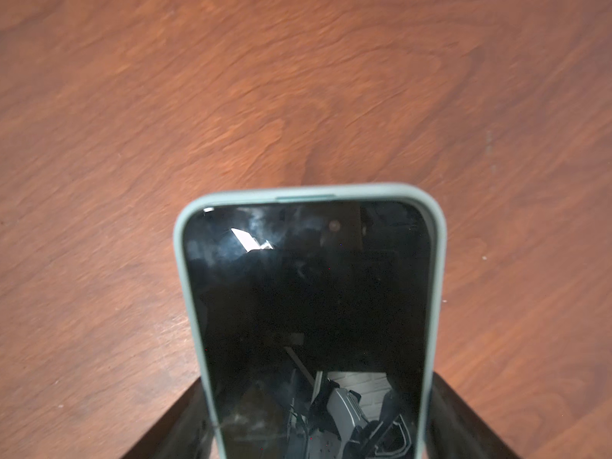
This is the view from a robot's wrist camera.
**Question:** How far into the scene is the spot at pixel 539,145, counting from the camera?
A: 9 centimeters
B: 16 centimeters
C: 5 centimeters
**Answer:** B: 16 centimeters

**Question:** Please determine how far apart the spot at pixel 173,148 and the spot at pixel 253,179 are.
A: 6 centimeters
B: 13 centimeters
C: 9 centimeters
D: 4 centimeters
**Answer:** D: 4 centimeters

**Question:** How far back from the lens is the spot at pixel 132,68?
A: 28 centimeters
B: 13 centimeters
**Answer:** B: 13 centimeters

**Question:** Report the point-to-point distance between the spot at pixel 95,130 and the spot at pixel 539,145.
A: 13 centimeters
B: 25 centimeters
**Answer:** B: 25 centimeters

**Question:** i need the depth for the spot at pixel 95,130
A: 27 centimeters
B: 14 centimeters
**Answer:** B: 14 centimeters

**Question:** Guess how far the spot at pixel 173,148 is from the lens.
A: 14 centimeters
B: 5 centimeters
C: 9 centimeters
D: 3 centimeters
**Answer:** A: 14 centimeters

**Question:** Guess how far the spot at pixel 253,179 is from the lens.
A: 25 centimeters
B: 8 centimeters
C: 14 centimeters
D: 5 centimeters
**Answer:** C: 14 centimeters

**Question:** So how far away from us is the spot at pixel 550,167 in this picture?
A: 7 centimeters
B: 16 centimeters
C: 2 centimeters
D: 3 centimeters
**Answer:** B: 16 centimeters

